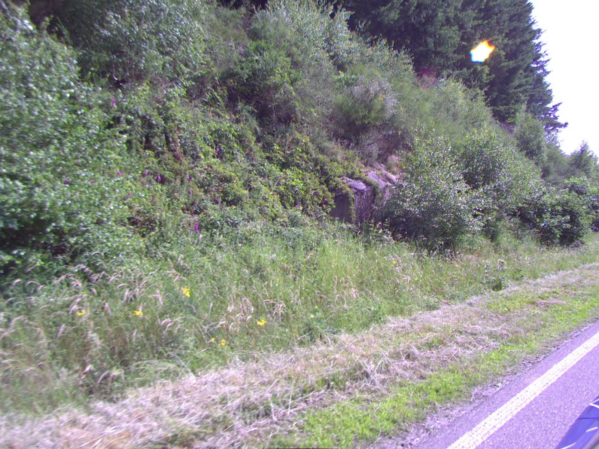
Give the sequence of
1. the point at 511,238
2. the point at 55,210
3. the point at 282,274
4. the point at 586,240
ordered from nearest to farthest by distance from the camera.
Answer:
1. the point at 55,210
2. the point at 282,274
3. the point at 511,238
4. the point at 586,240

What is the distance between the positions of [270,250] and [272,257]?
29cm

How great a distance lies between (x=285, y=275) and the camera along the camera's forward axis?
6655 mm

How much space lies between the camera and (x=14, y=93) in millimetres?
3954

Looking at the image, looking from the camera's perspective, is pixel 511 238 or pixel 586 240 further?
pixel 586 240

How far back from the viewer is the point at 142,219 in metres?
6.40

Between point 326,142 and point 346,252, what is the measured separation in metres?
3.87

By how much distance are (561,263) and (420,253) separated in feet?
18.7

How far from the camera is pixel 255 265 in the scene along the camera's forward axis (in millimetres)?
6223

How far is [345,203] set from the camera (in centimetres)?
1017

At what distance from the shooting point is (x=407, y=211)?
417 inches

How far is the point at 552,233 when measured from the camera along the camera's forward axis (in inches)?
590

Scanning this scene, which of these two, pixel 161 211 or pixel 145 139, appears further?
pixel 145 139

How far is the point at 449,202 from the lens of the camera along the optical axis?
10.4 meters

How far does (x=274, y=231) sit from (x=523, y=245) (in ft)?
32.8

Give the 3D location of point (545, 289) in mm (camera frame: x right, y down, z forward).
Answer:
(5314, 1357, 8002)

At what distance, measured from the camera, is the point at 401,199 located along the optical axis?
1116cm

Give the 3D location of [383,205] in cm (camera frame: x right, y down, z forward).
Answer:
(239, -52, 1057)

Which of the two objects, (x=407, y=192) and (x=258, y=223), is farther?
(x=407, y=192)

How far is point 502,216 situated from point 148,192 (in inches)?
467

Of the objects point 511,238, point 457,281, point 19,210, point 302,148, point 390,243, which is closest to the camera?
point 19,210

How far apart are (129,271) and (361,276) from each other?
459cm

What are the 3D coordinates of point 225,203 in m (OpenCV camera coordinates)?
(-1.56, -0.43, 7.83)
